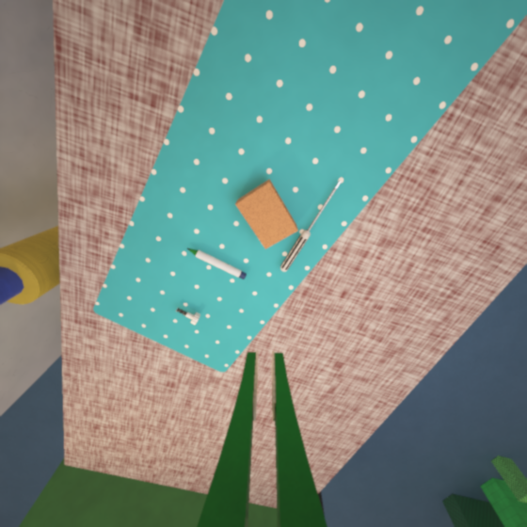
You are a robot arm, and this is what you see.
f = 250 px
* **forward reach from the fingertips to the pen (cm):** 24.2
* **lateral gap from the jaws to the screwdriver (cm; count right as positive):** 4.8
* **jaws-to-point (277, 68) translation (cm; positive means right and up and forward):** 1.0, 17.0, 24.5
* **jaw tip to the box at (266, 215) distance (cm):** 22.1
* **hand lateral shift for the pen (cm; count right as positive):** -7.0
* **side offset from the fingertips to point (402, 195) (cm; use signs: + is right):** 17.5
